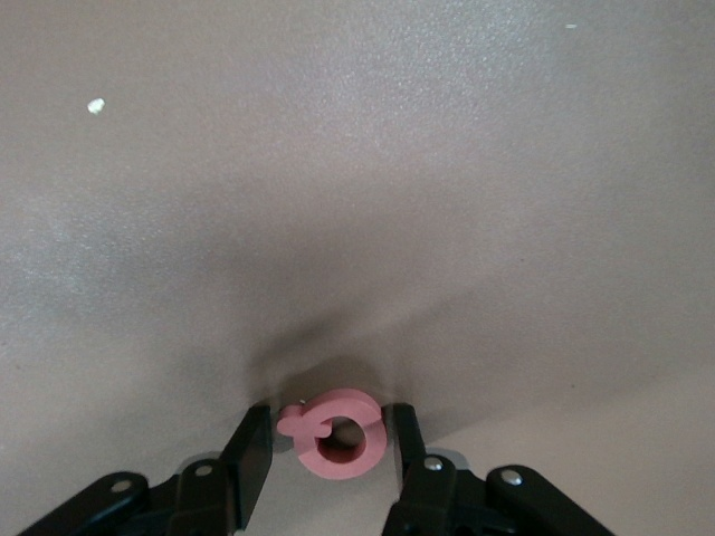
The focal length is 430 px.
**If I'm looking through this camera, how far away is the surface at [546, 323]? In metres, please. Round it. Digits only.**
0.15

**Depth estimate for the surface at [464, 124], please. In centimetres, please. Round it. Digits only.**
13

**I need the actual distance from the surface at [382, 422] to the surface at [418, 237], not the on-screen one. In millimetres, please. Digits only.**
65

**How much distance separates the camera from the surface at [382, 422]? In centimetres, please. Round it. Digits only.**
15

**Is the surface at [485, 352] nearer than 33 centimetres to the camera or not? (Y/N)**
Y

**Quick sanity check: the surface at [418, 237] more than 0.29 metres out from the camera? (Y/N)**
N

